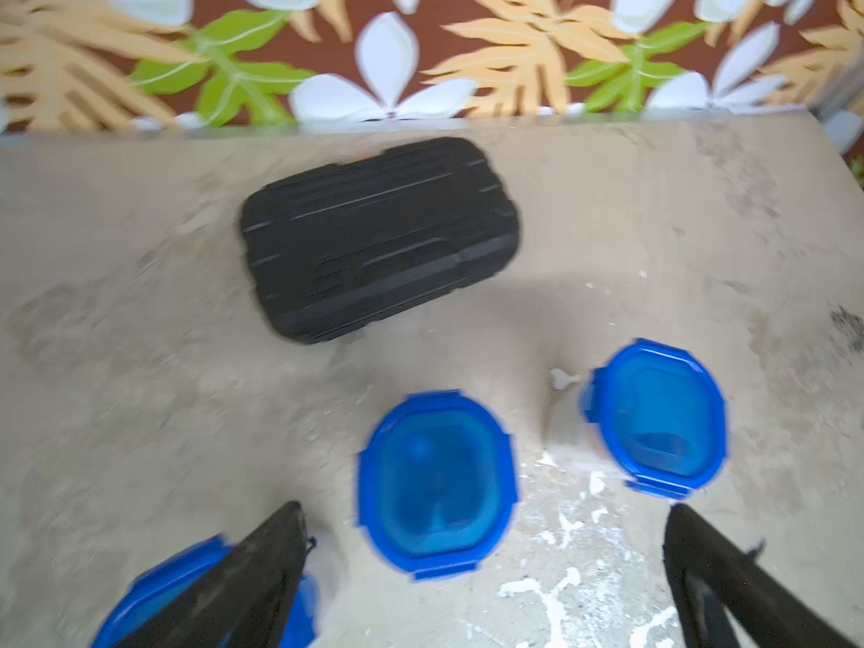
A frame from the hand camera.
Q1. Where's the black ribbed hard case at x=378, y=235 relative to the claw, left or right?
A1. left

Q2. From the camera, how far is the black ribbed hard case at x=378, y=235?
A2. around 13 inches

